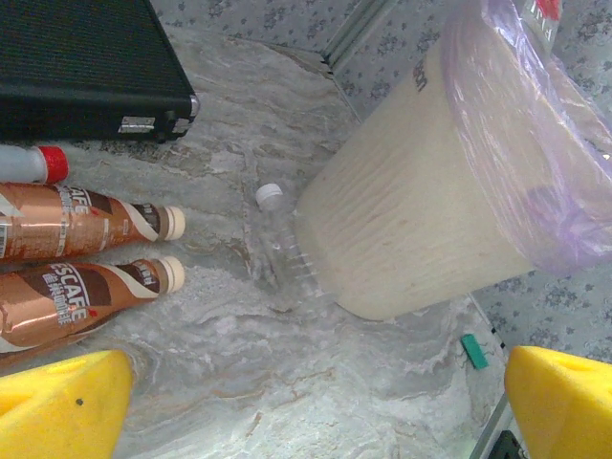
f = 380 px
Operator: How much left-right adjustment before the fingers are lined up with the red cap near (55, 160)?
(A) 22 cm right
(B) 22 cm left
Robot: (B) 22 cm left
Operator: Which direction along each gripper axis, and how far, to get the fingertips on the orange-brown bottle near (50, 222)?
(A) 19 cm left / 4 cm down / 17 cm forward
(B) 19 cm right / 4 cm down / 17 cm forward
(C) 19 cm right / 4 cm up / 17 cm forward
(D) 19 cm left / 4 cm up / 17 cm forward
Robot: (A) 19 cm left / 4 cm down / 17 cm forward
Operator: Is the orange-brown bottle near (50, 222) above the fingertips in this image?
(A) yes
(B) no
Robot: (A) yes
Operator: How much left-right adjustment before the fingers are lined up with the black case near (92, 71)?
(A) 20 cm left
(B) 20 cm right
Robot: (A) 20 cm left
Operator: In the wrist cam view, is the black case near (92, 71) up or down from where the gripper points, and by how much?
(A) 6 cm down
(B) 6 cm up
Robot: (B) 6 cm up
